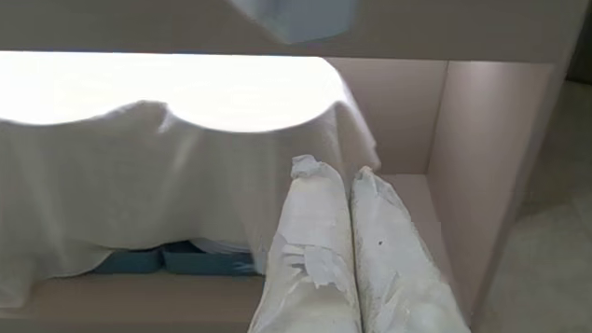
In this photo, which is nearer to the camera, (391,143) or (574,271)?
(391,143)

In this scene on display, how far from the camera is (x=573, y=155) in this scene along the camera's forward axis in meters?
1.819

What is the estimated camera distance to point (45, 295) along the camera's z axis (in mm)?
841

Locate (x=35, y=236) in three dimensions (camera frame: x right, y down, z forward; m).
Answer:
(-0.354, 0.096, 0.817)

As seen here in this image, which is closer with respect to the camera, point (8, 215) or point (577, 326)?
point (8, 215)

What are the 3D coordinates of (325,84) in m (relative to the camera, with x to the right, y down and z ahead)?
(0.040, -0.108, 0.828)

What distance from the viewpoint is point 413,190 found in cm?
106.8

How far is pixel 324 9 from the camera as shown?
0.305m

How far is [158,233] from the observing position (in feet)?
2.701

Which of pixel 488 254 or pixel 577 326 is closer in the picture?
pixel 488 254

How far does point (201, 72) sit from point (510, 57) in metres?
0.402

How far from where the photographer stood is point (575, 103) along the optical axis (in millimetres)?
2043

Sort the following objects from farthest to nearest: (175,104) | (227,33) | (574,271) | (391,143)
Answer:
(574,271)
(391,143)
(175,104)
(227,33)

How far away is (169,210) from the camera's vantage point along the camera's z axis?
798 millimetres

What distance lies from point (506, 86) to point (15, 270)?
0.685 m

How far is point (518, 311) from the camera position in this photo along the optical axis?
4.444 ft

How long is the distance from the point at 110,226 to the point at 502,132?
20.35 inches

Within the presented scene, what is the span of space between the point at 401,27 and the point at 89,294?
56.8 cm

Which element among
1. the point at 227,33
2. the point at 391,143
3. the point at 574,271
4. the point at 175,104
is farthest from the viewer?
the point at 574,271

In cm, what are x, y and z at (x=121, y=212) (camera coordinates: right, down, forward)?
(-23.2, 6.2, 80.6)

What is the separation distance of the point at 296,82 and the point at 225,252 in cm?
25.7

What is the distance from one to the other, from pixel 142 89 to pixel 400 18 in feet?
1.215

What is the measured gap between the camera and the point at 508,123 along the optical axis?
0.699 meters
